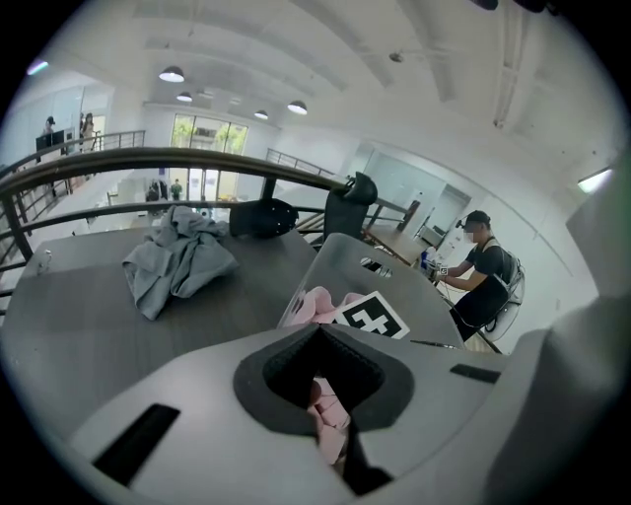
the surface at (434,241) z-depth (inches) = 183
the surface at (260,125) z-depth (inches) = 190
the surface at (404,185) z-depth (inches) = 160
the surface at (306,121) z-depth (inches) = 163
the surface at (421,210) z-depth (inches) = 153
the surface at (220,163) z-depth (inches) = 19
